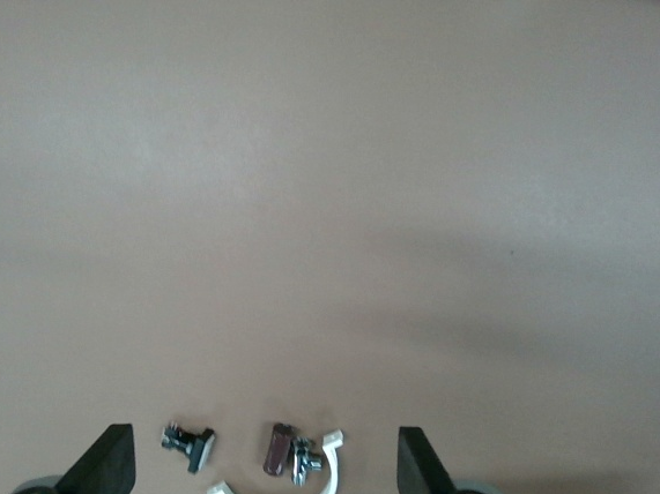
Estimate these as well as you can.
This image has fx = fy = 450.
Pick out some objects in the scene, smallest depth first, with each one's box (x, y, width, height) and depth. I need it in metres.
1. black metal bolt: [162, 422, 54, 51], 0.569 m
2. silver metal fitting: [291, 437, 31, 49], 0.572 m

